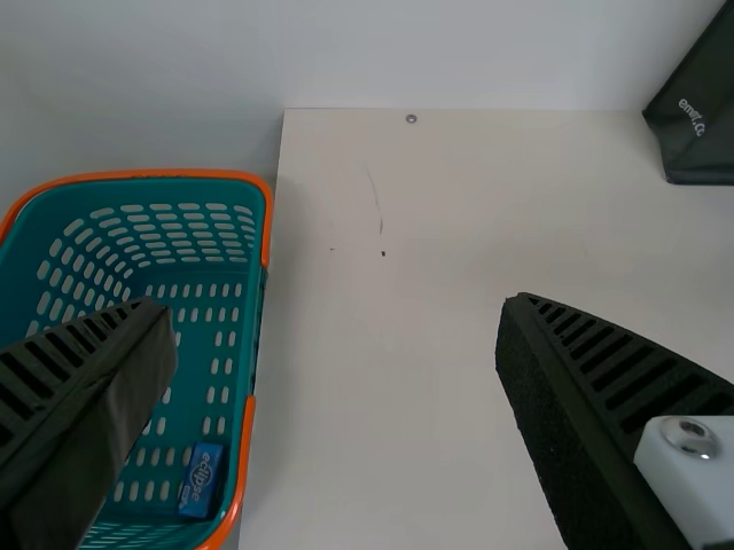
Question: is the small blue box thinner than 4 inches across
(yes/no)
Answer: yes

